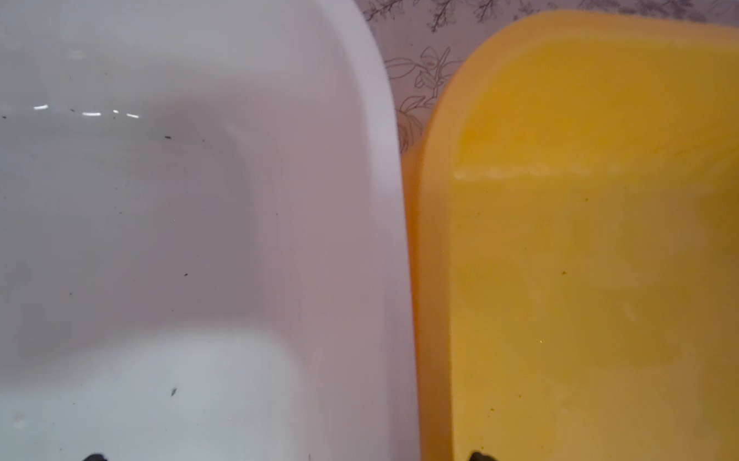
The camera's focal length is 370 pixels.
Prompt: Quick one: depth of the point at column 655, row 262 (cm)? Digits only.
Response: 21.1

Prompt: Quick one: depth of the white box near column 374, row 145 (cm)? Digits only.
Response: 8.7

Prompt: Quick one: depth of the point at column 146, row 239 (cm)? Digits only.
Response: 12.3

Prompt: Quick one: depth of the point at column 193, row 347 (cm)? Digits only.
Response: 12.5

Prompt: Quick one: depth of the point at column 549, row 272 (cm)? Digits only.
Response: 18.8

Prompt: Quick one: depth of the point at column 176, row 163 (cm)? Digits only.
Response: 13.0

